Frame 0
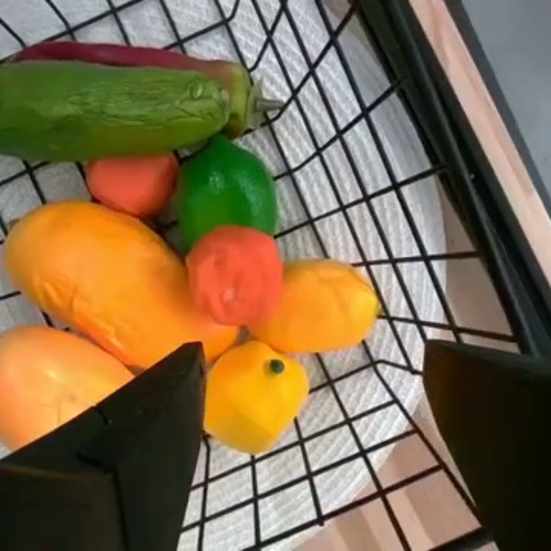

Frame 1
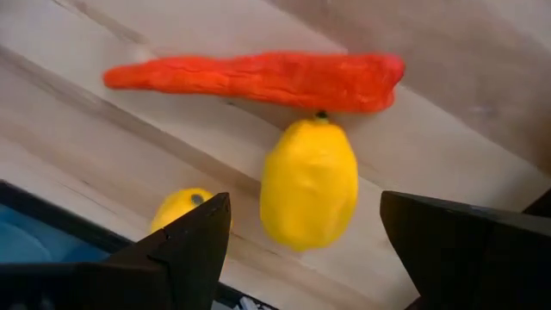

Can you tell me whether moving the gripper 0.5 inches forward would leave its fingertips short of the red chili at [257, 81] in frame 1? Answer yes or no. yes
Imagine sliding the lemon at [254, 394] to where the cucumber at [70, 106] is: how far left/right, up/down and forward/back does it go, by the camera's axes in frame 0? 3.0 inches left, then 4.8 inches up, then 0.4 inches back
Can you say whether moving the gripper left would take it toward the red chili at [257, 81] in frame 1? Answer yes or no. yes
